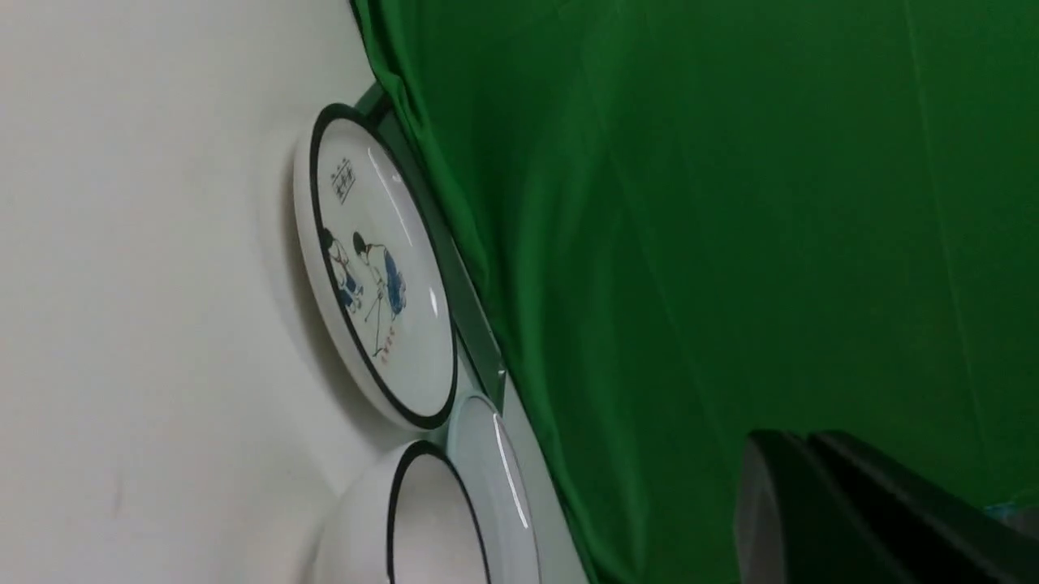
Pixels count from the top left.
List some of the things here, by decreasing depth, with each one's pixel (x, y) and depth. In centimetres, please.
1. green cloth: [682, 229]; 66.7 cm
2. white saucer: [480, 449]; 53.5 cm
3. white bowl with black rim: [376, 279]; 48.1 cm

